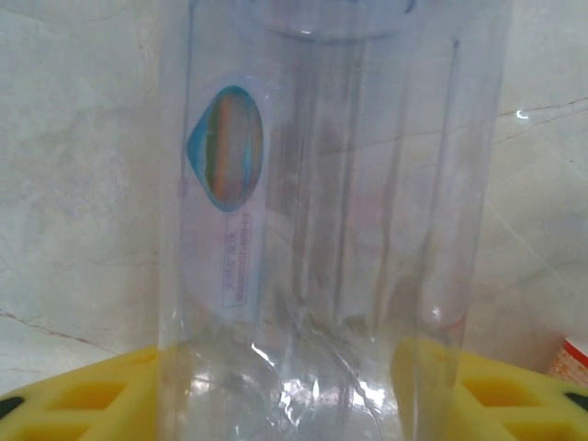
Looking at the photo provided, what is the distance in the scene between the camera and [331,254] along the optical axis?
0.099m

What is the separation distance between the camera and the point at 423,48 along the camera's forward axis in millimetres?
90

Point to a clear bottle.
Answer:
[331,231]

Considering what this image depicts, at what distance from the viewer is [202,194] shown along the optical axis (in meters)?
0.095

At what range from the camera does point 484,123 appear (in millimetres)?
94

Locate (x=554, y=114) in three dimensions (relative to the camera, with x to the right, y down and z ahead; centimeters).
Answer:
(7.0, -2.8, 9.4)

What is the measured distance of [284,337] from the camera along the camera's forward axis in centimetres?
10.2

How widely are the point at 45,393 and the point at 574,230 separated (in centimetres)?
13.1

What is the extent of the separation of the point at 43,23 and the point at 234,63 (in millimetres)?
48

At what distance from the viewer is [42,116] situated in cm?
9.1

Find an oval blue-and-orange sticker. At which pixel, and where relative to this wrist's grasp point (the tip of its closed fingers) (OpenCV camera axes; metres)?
(225, 148), offset (-0.017, -0.054, 0.001)

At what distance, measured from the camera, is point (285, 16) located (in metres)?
0.088

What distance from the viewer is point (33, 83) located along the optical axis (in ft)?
0.295

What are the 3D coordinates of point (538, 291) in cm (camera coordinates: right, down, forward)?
(7.1, 2.0, 10.2)

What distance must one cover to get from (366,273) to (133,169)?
0.223ft

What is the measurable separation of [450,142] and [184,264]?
0.256 ft
